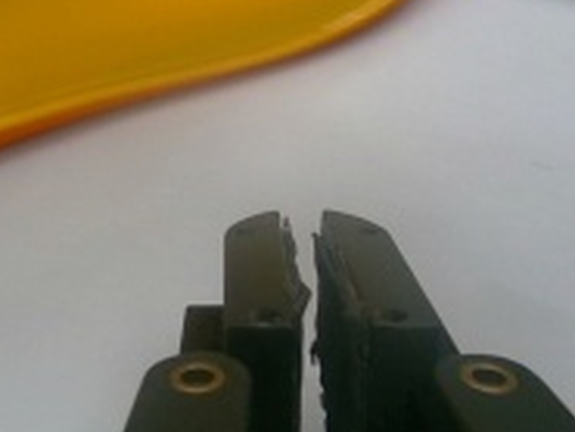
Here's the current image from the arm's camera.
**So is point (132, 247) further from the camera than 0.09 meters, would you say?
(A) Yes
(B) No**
A

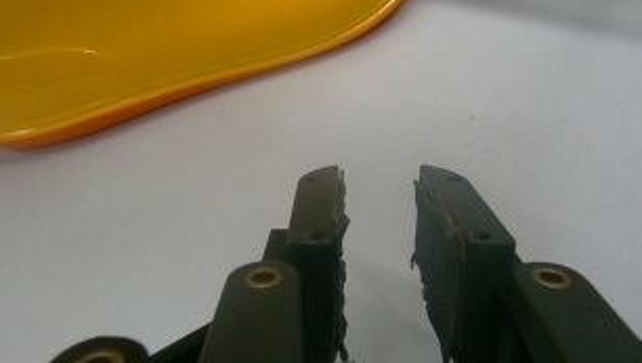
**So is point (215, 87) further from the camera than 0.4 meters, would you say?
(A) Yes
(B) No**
B

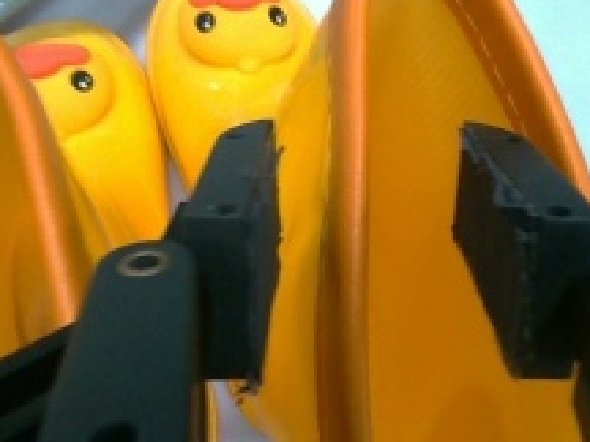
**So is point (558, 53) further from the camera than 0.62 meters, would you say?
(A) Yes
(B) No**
B

